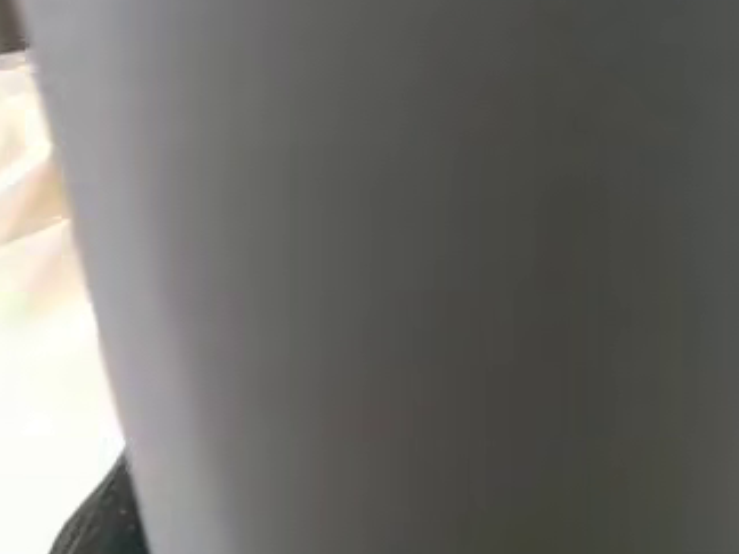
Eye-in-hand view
distance camera to the spot at pixel (309, 160) (centimeters) = 5
depth of the spot at pixel (265, 249) (centimeters) = 5
the spot at pixel (580, 151) observed depth (centimeters) = 4
